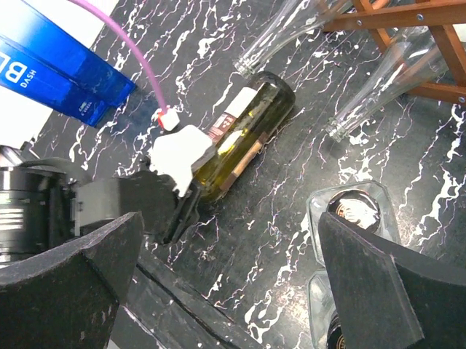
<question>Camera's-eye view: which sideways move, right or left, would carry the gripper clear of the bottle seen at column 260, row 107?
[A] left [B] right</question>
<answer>[A]</answer>
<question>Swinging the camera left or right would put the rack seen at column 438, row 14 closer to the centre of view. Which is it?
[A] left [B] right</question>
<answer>[B]</answer>
